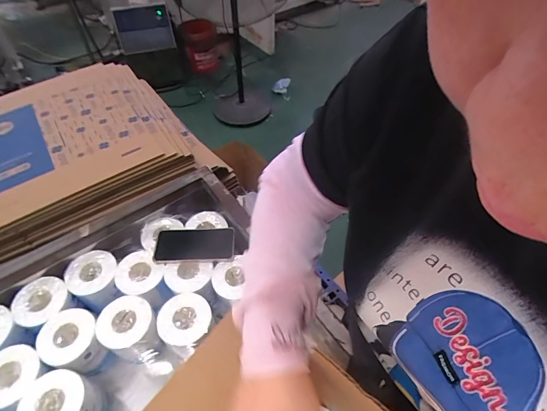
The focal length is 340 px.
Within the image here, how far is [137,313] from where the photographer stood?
2.128 feet

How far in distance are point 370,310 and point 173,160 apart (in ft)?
2.183

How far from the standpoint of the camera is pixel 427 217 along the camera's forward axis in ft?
0.775

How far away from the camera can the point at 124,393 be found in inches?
26.08

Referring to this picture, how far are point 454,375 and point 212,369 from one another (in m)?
0.234

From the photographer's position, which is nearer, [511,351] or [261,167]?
[511,351]

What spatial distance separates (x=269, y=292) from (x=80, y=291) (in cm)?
51.5

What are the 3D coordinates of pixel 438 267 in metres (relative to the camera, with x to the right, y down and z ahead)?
(0.119, 0.045, 0.246)

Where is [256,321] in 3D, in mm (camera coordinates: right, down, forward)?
(-16, 109, 319)

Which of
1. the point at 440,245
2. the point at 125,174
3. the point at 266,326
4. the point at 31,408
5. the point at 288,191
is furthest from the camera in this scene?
the point at 125,174

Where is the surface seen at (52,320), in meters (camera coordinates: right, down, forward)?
(-0.408, 0.213, 0.626)

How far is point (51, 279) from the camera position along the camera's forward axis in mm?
680

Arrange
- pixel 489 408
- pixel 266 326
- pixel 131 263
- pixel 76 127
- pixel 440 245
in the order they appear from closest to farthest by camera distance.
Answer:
pixel 489 408 → pixel 440 245 → pixel 266 326 → pixel 131 263 → pixel 76 127

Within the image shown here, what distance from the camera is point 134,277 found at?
2.271 ft

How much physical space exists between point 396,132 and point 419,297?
12.7 cm

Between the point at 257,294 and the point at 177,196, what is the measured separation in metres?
0.516

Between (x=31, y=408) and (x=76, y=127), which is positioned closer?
(x=31, y=408)

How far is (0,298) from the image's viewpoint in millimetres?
663

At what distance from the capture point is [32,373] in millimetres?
580

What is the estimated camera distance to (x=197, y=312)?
641 mm

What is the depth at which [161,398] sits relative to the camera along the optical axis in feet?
1.104

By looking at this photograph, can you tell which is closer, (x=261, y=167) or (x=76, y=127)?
(x=76, y=127)

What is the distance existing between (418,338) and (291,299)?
12.0 centimetres
